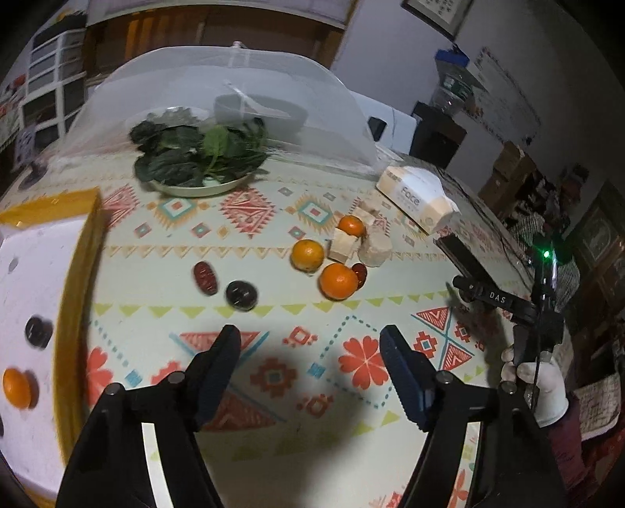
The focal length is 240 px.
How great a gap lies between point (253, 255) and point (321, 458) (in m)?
0.203

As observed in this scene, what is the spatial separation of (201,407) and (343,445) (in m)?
0.140

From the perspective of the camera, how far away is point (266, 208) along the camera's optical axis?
305 millimetres

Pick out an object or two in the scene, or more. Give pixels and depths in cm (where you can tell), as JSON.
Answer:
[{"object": "red date", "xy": [205, 277], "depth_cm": 19.5}, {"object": "dark plum", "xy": [38, 331]}, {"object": "yellow-rimmed white tray", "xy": [82, 250]}, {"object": "mesh food cover", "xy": [234, 97]}]

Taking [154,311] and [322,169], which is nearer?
[154,311]

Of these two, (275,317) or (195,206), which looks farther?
(195,206)

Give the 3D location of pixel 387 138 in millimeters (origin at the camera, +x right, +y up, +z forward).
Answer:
(341, 561, 918)

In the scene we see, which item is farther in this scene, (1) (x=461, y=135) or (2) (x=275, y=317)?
(1) (x=461, y=135)

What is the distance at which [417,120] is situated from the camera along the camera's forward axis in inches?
52.31

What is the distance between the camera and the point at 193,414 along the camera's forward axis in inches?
2.38

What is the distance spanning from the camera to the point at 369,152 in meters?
0.426

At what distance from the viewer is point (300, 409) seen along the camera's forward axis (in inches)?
6.38

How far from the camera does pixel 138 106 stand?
0.310 m

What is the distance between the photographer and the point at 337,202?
36.6cm

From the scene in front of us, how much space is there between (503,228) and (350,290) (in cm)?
79.8

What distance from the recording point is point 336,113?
1.315 feet

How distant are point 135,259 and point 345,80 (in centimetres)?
149.4

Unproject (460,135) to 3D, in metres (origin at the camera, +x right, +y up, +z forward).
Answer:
(1.051, 0.906, 1.262)
